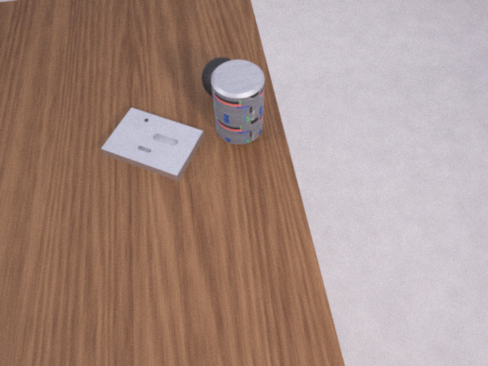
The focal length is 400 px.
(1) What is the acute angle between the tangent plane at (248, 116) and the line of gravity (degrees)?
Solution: Roughly 0 degrees
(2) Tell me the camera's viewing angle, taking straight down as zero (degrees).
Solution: Roughly 32 degrees
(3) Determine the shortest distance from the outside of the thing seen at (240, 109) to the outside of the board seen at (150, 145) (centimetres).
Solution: Roughly 2 cm
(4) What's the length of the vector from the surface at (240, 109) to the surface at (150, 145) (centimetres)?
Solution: Roughly 15 cm
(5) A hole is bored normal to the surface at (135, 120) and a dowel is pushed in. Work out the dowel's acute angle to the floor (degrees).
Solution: Roughly 90 degrees
